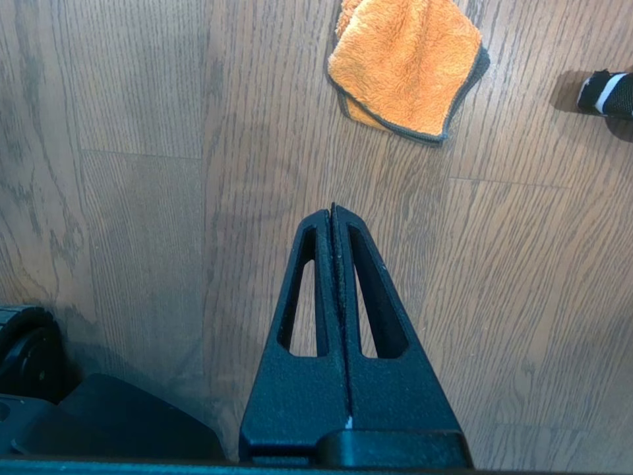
Looking at this photo, what's the depth of the cloth @ column 407, row 65, in meters? Roughly is fine.

Approximately 0.37 m.

Looking at this photo, what's the depth of the spot at column 227, row 270, in meters? Roughly is fine.

Approximately 0.48 m.

Looking at this photo, what's the depth of the spot at column 260, row 315, in meters? Roughly is fine.

Approximately 0.50 m.

Looking at this photo, what's the depth of the spot at column 512, row 307, in meters? Roughly is fine.

Approximately 0.50 m.

Looking at this photo, what's the depth of the spot at column 561, row 232, in meters? Roughly is fine.

Approximately 0.46 m.

Looking at this photo, what's the depth of the spot at column 206, row 200, in meters? Roughly is fine.

Approximately 0.45 m.

Please tell me the depth of the spot at column 171, row 55 as seen from the camera. Use meters. Roughly is fine.

Depth: 0.40 m.

